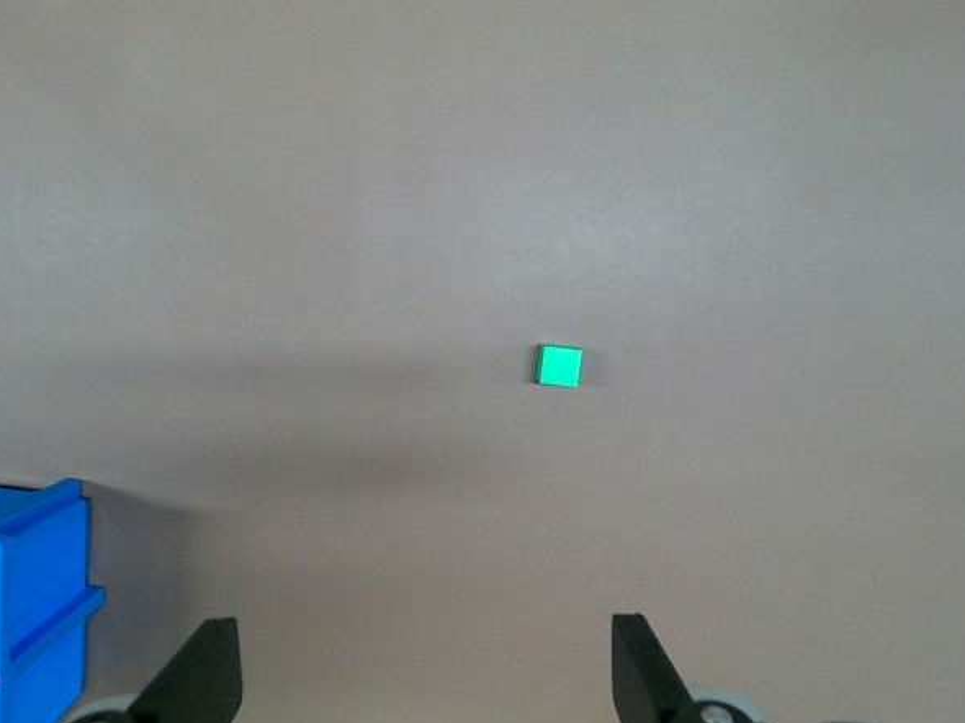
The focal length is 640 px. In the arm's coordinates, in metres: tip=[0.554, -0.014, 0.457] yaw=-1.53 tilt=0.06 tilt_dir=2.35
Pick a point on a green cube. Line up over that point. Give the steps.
Green cube: at (556, 360)
Where the gripper would land: (472, 383)
Offset right in the picture: about 0.079 m
Offset up in the picture: about 0.024 m
Picture right, in the arm's axes = (cos(yaw), sin(yaw)) = (cos(-1.53), sin(-1.53)) = (0.041, -0.999)
Picture up, in the arm's axes = (-sin(yaw), cos(yaw)) = (0.999, 0.041)
Move = offset right * picture right + offset up * picture up = 0.079 * (0.041, -0.999) + 0.024 * (0.999, 0.041) = (0.027, -0.078) m
Target = tip + move = (0.554, -0.014) + (0.027, -0.078) = (0.581, -0.092) m
Length of the move = sqrt(0.027^2 + (-0.078)^2) = 0.083 m
Already lined up (within 0.02 m)? 0.083 >= 0.02, so no
